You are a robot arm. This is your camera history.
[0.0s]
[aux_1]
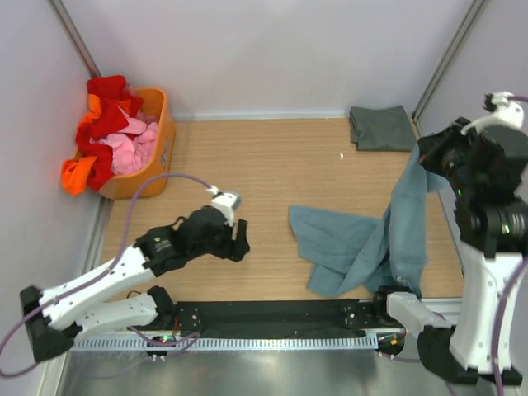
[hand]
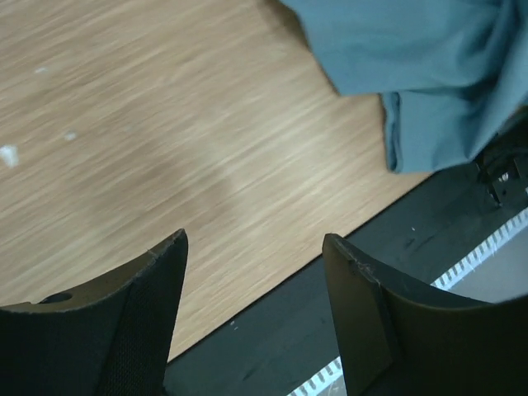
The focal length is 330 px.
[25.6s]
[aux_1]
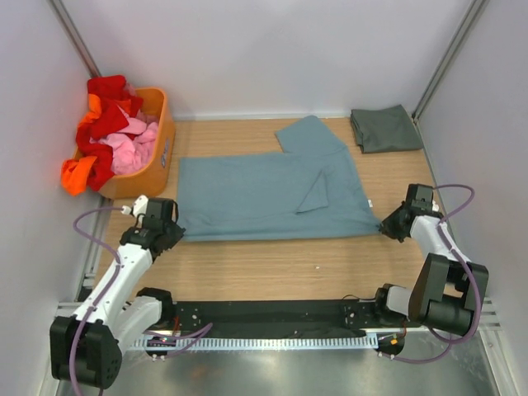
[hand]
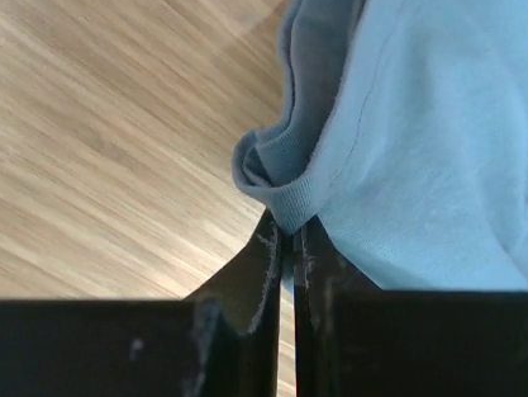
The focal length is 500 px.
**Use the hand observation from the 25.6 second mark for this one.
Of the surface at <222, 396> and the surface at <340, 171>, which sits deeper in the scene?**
the surface at <340, 171>

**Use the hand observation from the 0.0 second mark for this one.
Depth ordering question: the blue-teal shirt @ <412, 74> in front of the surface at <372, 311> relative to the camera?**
no

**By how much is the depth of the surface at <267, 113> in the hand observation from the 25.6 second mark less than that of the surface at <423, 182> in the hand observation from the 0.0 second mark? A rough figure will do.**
16cm

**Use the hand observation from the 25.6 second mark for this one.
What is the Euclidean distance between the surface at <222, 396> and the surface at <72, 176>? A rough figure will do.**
15cm

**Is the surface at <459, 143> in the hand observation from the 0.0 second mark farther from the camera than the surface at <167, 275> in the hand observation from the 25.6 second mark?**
yes

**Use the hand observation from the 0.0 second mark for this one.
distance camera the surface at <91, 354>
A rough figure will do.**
6cm

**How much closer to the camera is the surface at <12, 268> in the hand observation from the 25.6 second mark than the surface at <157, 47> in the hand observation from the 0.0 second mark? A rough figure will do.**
8cm

